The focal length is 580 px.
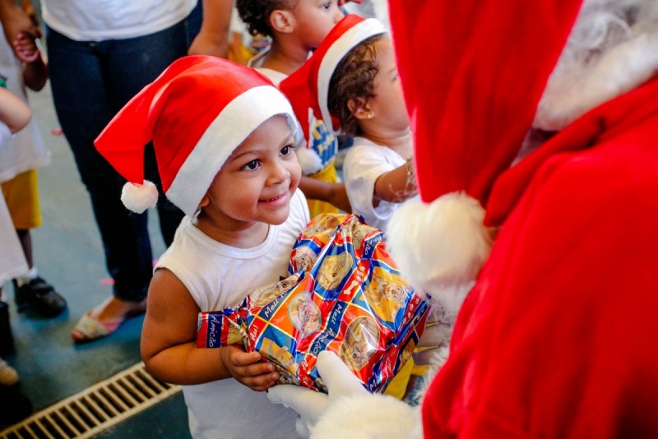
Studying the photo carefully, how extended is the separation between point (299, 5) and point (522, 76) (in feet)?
3.87

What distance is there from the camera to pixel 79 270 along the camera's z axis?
2154mm

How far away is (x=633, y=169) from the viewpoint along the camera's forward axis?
1.13ft

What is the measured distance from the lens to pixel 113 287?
6.36 ft

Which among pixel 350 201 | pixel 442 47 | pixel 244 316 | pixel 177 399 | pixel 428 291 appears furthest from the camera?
pixel 177 399

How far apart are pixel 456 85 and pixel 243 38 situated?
2011mm

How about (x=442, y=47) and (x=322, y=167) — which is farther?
(x=322, y=167)

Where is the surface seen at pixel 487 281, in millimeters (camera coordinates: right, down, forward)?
(114, 45, 415)

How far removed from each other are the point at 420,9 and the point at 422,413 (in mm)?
324

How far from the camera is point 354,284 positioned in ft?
2.92

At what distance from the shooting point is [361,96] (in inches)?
50.8

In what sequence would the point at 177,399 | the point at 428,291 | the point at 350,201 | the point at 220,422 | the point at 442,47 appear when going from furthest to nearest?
the point at 177,399 > the point at 350,201 > the point at 220,422 > the point at 428,291 > the point at 442,47

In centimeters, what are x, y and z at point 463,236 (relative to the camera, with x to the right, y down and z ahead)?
(10, 1, 44)

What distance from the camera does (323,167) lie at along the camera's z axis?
1572mm

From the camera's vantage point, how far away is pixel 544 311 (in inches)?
14.3

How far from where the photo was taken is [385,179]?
3.97ft

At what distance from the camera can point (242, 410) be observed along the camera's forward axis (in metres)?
1.07

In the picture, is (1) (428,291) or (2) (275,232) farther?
(2) (275,232)

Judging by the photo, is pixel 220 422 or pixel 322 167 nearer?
pixel 220 422

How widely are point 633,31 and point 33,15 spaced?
214 centimetres

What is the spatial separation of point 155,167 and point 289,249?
0.66 meters

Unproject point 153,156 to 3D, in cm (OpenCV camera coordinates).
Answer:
(-48, -17, 158)

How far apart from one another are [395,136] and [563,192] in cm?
101
